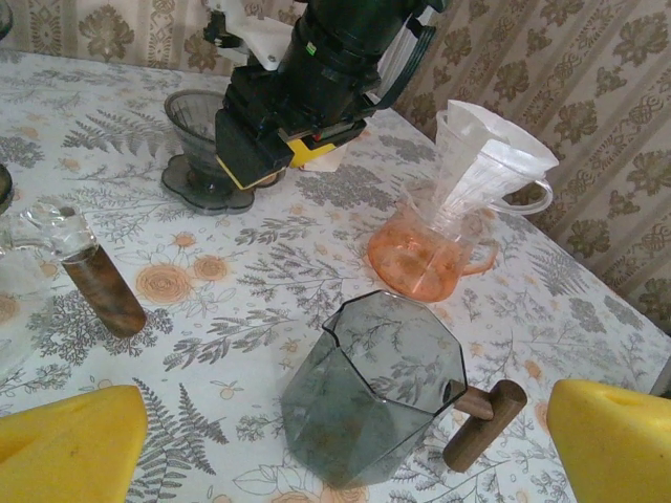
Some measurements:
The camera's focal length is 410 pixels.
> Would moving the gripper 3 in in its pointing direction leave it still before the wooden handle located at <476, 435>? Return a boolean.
True
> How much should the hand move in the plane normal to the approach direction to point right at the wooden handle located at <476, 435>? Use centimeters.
8.5 cm right, then 14.4 cm down
